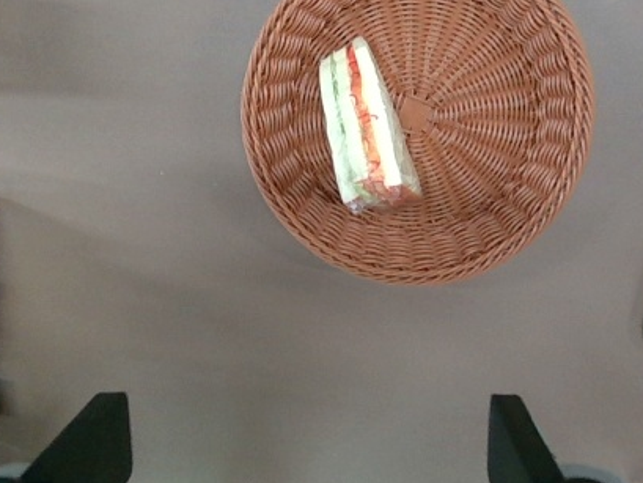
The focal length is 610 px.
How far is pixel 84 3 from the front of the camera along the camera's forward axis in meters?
0.559

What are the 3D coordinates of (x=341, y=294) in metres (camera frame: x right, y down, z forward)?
(0.021, 0.053, 0.612)

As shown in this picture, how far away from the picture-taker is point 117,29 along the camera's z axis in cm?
56.2

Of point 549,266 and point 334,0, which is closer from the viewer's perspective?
point 334,0

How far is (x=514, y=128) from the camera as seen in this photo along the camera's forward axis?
0.530 meters

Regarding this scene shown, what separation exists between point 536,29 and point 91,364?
0.550 meters

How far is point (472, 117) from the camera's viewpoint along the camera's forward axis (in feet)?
1.740

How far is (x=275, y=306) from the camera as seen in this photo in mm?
624

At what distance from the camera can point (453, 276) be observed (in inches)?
21.07

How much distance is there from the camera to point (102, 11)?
21.99 inches

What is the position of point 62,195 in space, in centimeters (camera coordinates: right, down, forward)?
(-25.5, -4.6, 61.6)

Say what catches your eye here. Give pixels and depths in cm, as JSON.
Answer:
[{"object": "basket", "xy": [514, 58], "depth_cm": 51.5}]

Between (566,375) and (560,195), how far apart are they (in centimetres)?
21.0

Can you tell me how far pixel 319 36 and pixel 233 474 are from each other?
47.2 centimetres

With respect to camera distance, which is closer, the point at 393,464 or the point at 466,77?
the point at 466,77

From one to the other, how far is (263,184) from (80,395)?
0.333 m

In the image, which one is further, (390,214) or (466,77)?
(390,214)

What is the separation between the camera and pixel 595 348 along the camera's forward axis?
0.598m
